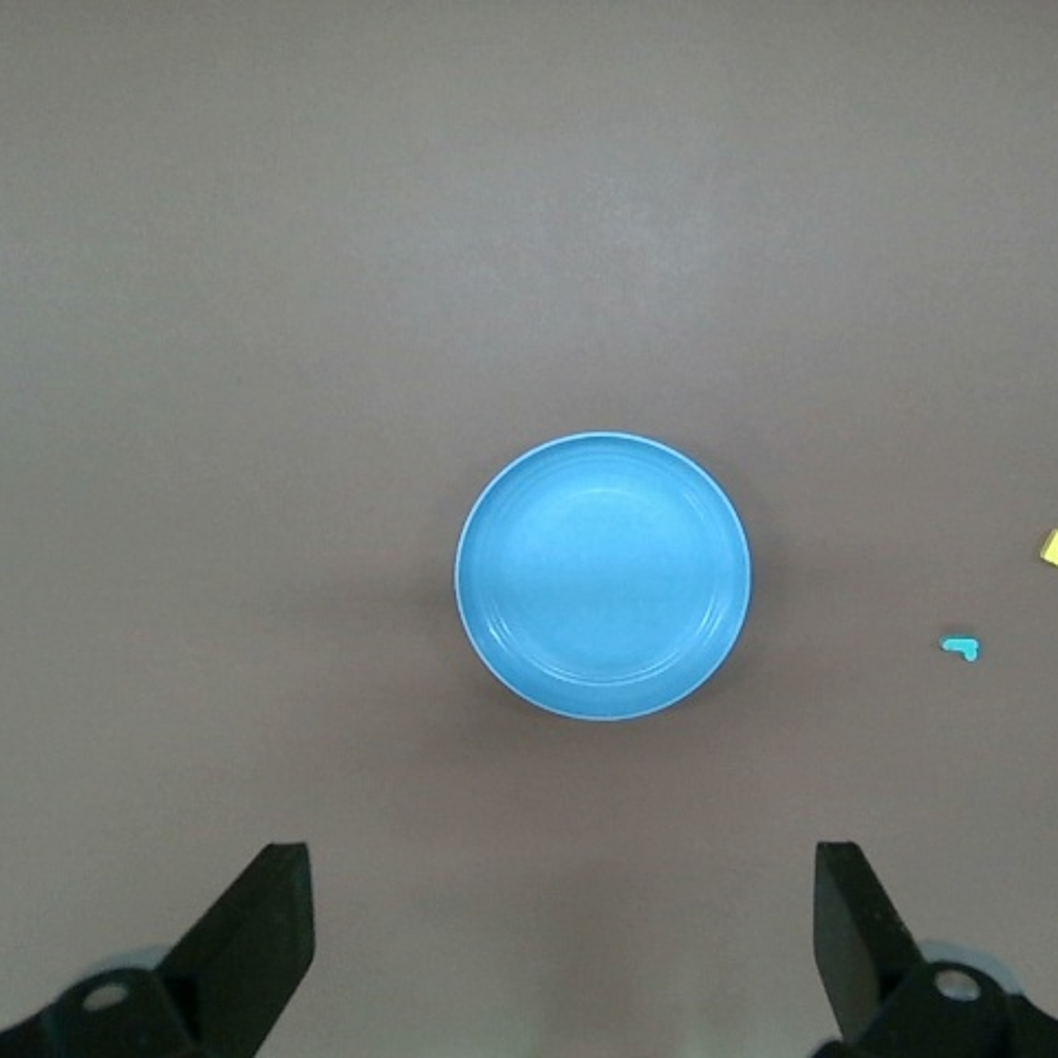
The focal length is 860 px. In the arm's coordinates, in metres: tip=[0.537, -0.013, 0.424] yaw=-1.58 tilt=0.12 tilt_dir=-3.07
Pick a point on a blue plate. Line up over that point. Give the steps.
Blue plate: at (605, 552)
Going straight down, the gripper lands at: (597, 500)
Gap right in the image ≈ 0.004 m
Gap up in the image ≈ -0.036 m
Image right, in the arm's axes = (cos(yaw), sin(yaw)) = (cos(-1.58), sin(-1.58)) = (-0.009, -1.000)
Image up, in the arm's axes = (-sin(yaw), cos(yaw)) = (1.000, -0.009)
Move = gap right × image right + gap up × image up = 0.004 × (-0.009, -1.000) + (-0.036) × (1.000, -0.009) = (-0.036, -0.004) m
New position = tip + move = (0.537, -0.013) + (-0.036, -0.004) = (0.501, -0.017) m
Distance to move = √((-0.036)² + (-0.004)²) = 0.036 m
Lined up before the move (within 0.02 m)? 0.036 ≥ 0.02, so no
